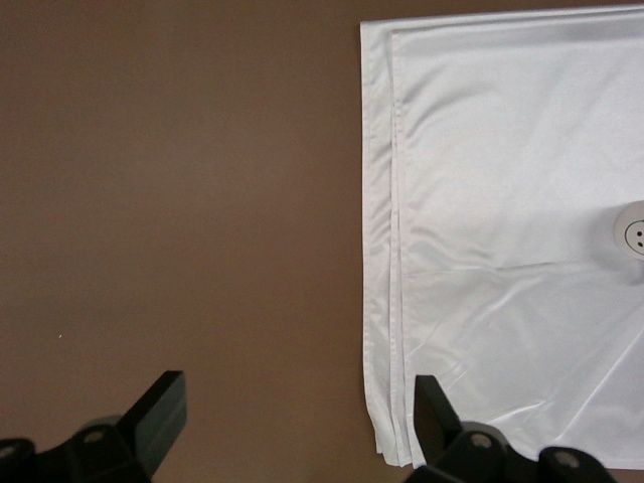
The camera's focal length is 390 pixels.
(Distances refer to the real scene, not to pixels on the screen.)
(1) Any idea how far the point at (286, 464) is from the point at (106, 130)?
Solution: About 61.8 cm.
(2) How far back from the lens is the point at (293, 328)?
Solution: About 62.6 cm.
(3) Estimate the camera's range to the point at (355, 254).
Solution: About 60.4 cm.
(4) Compute the norm of the vector from the point at (19, 137) to the point at (355, 254).
Solution: About 55.5 cm.
(5) How far is the point at (453, 123) located from the point at (293, 328)?
Solution: About 39.7 cm.
(6) What's the depth to the point at (453, 123)?
Solution: About 56.7 cm.
